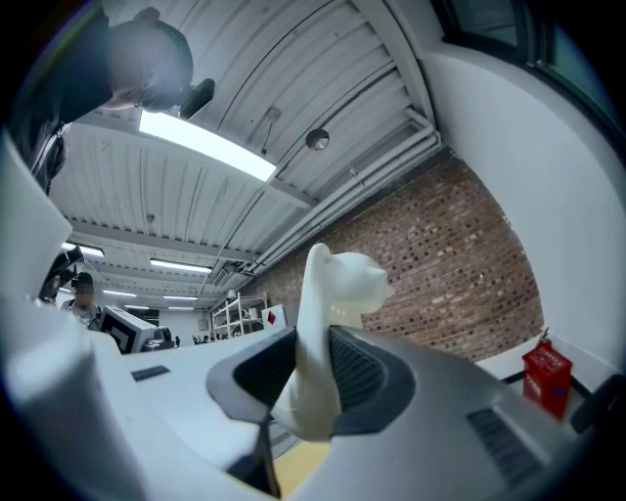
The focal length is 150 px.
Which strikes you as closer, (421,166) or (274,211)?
(421,166)

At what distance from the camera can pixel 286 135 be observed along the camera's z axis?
1.186m

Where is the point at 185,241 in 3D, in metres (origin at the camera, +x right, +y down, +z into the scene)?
(-2.291, -0.221, 2.118)

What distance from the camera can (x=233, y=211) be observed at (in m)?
1.916

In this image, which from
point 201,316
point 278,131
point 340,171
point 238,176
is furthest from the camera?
point 201,316

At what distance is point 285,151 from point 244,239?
5.894 feet

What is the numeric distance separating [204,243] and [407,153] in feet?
10.792

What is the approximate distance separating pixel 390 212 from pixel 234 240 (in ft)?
8.420

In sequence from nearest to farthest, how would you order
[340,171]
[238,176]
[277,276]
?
[238,176] → [340,171] → [277,276]

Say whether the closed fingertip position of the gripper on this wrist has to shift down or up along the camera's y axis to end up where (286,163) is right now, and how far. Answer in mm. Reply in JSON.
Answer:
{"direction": "up", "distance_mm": 1035}

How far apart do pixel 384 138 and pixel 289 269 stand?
2430 millimetres

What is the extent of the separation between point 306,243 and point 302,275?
21.10 inches

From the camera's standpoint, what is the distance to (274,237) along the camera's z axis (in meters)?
2.756

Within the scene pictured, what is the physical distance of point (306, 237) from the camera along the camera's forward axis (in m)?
2.305

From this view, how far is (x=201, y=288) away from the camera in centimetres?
367.5

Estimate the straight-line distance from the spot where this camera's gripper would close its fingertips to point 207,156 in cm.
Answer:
140.6

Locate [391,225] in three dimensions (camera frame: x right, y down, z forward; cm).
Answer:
(87.1, -31.9, 154.5)

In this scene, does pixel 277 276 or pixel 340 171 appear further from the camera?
pixel 277 276

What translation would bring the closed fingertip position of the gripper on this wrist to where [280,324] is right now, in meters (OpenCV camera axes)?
(-0.418, 0.819, 1.586)

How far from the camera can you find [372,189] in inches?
63.12

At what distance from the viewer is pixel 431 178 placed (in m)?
1.267

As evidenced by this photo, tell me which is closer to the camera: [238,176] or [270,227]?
[238,176]

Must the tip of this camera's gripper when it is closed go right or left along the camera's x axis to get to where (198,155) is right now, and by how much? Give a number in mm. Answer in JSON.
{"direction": "left", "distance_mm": 1018}

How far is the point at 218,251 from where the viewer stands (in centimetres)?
255.5

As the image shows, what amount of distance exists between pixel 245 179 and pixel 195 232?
1457 mm

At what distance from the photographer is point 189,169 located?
1.163m

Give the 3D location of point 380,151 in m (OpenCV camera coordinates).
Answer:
(0.821, -1.273, 1.526)
